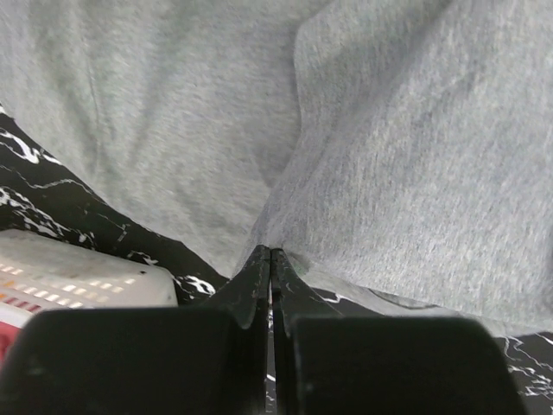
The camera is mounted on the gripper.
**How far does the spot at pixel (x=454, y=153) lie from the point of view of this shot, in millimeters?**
149 millimeters

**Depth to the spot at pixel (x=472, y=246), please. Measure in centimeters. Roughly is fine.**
17 centimeters

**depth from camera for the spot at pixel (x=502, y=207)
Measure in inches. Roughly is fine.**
6 inches

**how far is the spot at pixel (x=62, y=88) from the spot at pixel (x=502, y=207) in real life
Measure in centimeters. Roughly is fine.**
28 centimeters

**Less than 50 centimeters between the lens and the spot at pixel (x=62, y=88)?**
yep

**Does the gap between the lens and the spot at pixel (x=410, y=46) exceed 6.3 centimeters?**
yep

